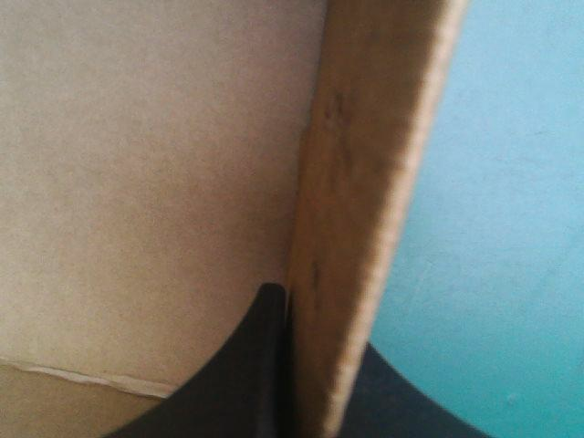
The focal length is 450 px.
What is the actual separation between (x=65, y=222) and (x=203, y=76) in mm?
76

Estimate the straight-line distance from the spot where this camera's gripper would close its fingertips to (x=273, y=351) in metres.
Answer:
0.037

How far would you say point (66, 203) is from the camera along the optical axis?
0.553 feet

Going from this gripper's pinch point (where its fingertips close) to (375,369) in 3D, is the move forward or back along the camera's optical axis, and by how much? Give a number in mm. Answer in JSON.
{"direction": "back", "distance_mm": 43}

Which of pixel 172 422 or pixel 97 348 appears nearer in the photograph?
pixel 172 422

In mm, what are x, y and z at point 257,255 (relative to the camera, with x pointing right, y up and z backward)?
(-13, -22, -171)

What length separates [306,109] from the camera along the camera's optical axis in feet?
0.528

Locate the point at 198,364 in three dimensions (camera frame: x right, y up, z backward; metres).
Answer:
(-0.037, -0.067, -0.183)

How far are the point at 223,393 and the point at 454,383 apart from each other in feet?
0.476

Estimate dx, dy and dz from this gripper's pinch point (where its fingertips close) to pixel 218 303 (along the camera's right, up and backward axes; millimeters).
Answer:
(-30, -9, -53)

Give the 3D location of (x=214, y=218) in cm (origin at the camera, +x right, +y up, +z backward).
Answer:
(-2.9, -0.8, -16.9)

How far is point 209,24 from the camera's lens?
0.512 feet

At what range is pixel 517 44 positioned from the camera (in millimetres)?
160

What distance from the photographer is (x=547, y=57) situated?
161 millimetres

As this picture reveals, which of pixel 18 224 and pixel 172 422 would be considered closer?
pixel 172 422

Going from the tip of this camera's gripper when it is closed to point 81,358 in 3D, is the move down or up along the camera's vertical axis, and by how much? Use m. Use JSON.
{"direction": "down", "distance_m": 0.033}

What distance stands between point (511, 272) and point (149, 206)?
14.1cm

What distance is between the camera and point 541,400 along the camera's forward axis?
0.186 meters

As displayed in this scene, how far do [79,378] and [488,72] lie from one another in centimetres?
19.9

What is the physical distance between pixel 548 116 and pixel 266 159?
0.339 feet

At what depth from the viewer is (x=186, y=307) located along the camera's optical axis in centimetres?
17.7

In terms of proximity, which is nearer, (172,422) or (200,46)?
(172,422)

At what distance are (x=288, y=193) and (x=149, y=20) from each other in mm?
77

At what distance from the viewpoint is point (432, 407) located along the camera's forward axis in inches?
2.69

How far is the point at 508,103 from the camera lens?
0.164m
